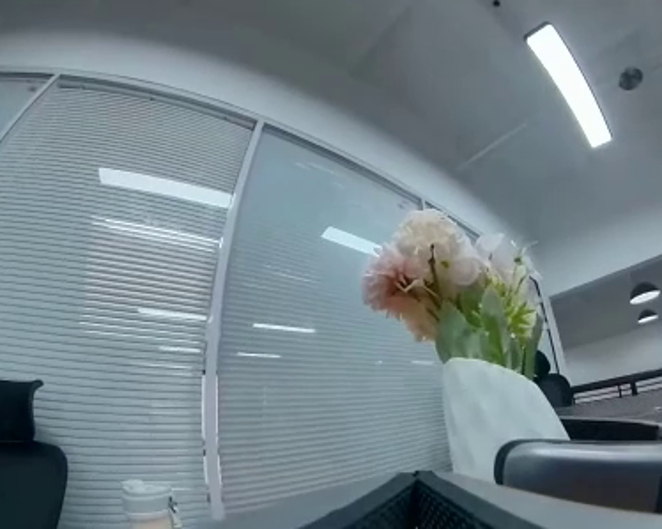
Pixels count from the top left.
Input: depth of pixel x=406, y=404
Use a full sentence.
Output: Relative to the camera, pixel x=406, y=404 sits at a depth of 0.99 m.
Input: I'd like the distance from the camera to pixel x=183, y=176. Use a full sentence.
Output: The depth at pixel x=183, y=176 is 1.06 m.
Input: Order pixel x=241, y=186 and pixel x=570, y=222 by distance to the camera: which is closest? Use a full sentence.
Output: Between pixel x=241, y=186 and pixel x=570, y=222, the one closer to the camera is pixel x=241, y=186.
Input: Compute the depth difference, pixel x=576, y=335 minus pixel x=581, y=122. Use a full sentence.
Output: With pixel x=581, y=122 set to zero depth, pixel x=576, y=335 sits at 2.56 m.
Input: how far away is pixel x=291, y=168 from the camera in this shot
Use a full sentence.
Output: Seen from the camera, pixel x=291, y=168 lies at a depth of 1.34 m.
